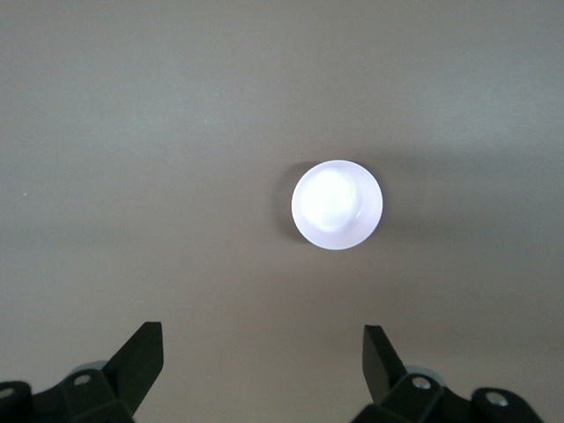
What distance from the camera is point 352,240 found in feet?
1.53

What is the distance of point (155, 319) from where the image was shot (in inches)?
20.85

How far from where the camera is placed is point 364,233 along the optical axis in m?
0.46

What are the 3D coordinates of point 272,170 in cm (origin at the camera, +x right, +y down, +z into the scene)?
(-1.7, -6.3, 48.2)

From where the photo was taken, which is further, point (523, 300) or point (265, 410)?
point (265, 410)

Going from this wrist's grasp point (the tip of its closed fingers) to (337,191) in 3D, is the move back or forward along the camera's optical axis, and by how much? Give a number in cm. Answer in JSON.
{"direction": "forward", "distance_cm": 31.9}

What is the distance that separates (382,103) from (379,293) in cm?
27.6

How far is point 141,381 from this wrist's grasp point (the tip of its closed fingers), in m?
0.06

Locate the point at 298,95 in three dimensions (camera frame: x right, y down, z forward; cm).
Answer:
(1.8, -16.2, 46.1)

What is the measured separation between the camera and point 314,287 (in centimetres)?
51.7

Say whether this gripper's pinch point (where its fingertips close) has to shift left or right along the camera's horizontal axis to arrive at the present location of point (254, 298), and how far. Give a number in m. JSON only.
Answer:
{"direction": "left", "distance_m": 0.036}

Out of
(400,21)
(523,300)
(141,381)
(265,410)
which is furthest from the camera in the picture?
(265,410)

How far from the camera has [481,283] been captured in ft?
1.68

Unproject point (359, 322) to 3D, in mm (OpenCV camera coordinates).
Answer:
(116, 165, 527)

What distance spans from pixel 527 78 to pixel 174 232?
1.746ft

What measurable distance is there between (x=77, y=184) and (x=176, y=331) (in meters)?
0.26

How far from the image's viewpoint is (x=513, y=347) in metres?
0.53

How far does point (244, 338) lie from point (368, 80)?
0.42 metres

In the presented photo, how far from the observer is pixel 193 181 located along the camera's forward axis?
485mm

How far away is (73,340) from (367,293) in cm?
46.9

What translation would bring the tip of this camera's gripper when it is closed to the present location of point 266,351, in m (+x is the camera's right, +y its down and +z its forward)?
(-0.018, 0.153, 0.375)

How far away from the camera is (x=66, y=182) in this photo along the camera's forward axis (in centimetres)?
48.6

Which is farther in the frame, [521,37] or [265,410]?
[265,410]

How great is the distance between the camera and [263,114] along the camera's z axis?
1.530 feet

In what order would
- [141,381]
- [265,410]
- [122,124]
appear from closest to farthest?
[141,381], [122,124], [265,410]

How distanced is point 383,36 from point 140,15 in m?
0.32

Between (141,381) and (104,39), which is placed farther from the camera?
(104,39)
